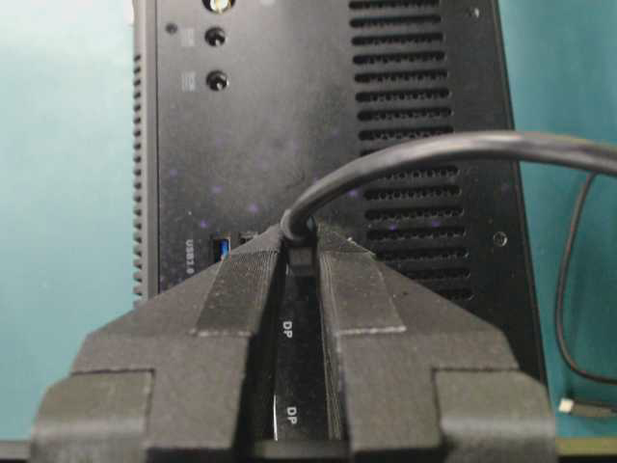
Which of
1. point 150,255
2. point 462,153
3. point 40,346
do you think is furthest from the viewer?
point 40,346

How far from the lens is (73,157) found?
361mm

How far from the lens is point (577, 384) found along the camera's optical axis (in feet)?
1.165

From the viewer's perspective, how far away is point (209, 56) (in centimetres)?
19.0

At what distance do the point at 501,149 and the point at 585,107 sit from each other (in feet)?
1.007

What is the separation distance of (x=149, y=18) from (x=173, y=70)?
18 millimetres

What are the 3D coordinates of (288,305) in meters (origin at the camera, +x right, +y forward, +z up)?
(-0.005, 0.179, -0.018)

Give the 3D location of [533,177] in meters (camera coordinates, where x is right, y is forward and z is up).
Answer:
(0.134, 0.368, 0.037)

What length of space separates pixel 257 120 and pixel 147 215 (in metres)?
0.043

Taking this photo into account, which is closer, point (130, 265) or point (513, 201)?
point (513, 201)

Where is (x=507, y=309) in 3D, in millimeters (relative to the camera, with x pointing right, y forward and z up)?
(58, 180, -20)

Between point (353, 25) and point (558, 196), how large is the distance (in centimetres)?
22.3

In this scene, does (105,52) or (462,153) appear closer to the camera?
(462,153)

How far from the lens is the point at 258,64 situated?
0.623ft

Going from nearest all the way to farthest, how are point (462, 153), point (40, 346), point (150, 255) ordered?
point (462, 153) < point (150, 255) < point (40, 346)

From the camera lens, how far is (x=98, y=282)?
0.350 meters

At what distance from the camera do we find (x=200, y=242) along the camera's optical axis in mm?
182

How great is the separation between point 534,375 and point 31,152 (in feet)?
0.988

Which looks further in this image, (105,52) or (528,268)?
(105,52)

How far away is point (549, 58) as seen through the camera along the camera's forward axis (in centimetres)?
38.0

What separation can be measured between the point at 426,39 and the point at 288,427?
0.402 ft

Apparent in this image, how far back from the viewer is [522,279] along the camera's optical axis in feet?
0.594

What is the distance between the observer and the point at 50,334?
13.57 inches
